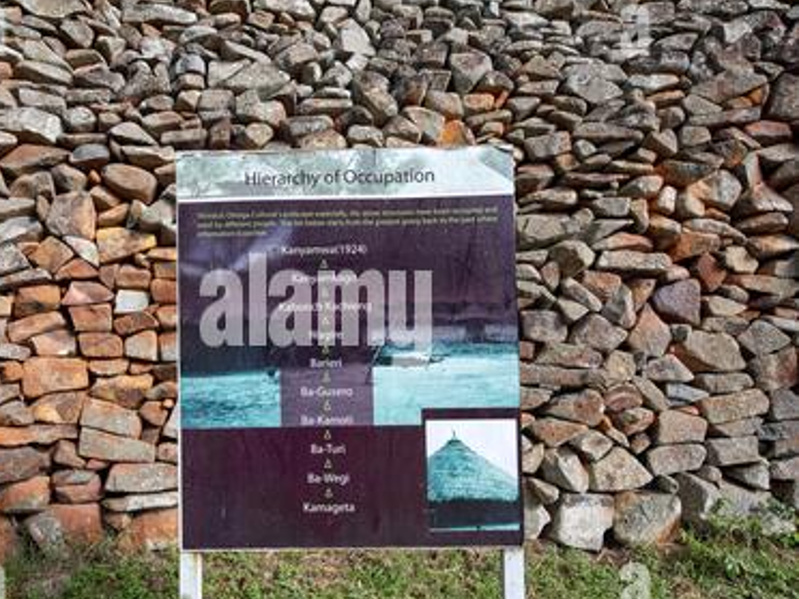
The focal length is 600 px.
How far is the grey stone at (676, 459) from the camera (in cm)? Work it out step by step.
Edges: (646, 461), (706, 456)
Actual size ≈ 33.2 cm
Size in the image = √((706 − 646)² + (461 − 456)²) = 60 px
Distance = focal length × actual size / size in the image = 600 × 33.2 / 60 = 332.0 cm
